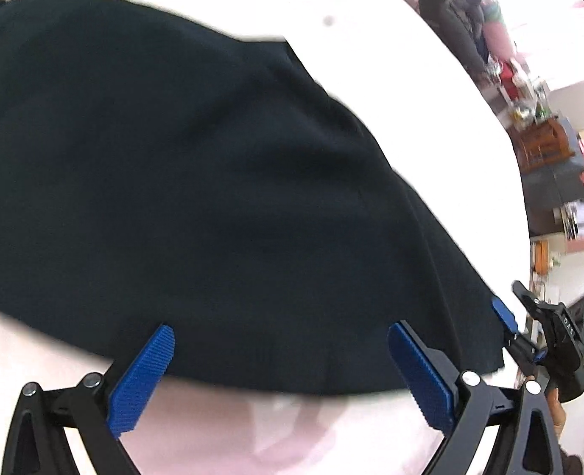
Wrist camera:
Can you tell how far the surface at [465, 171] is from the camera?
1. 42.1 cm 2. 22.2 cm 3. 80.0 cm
1.

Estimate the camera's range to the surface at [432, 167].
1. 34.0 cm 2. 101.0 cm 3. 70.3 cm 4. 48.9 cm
1.

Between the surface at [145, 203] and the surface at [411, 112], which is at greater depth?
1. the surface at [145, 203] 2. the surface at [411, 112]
2.

